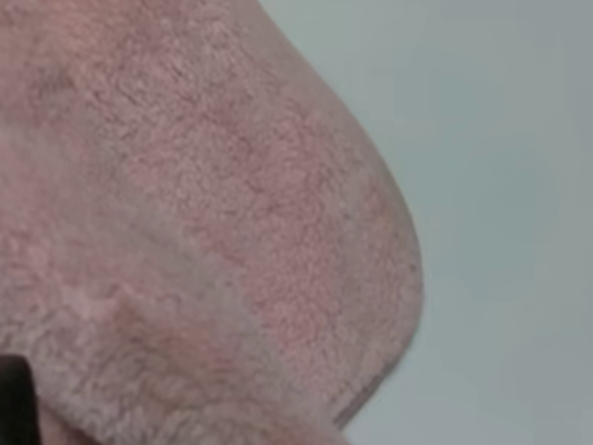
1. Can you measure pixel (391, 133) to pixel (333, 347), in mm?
63 millimeters.
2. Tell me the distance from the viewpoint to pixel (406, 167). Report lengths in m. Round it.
0.24 meters.
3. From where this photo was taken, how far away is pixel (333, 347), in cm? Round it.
21 centimeters.
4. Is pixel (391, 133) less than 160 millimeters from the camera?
Nope.
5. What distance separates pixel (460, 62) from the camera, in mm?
249 millimeters.
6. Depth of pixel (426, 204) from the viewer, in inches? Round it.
10 inches.
